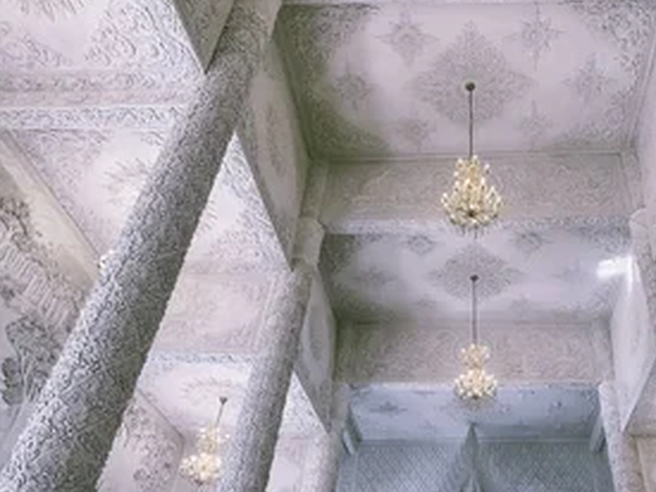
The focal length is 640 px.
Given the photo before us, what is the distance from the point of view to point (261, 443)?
6608mm

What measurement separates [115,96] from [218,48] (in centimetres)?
108

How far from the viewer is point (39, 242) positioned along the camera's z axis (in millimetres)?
8269

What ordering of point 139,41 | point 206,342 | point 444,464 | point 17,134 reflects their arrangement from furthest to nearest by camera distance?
point 444,464, point 206,342, point 17,134, point 139,41

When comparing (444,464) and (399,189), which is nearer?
(399,189)

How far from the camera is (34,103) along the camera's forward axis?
6846 mm

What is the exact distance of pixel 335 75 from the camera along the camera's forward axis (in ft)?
28.8

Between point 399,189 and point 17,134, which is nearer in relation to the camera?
point 17,134

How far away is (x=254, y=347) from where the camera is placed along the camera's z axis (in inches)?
349

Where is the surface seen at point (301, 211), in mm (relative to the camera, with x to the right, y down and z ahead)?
(-270, -432, 9143)

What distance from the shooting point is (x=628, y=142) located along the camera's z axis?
873 centimetres

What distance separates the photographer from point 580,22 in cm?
763

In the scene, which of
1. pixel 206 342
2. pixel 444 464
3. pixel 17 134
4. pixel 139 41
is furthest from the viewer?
pixel 444 464

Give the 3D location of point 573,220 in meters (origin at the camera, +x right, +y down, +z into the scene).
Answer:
(3.35, -0.35, 8.30)

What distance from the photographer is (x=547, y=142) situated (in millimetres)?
9025

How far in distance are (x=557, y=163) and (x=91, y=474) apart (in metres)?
7.54

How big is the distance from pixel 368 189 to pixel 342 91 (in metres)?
1.39

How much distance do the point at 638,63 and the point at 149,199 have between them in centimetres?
632

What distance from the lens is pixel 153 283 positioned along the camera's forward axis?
4.31 meters

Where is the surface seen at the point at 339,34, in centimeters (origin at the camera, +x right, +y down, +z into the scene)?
(24, -253, 833)

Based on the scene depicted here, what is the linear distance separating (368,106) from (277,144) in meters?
1.49

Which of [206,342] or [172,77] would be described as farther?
[206,342]

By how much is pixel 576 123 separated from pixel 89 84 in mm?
5916
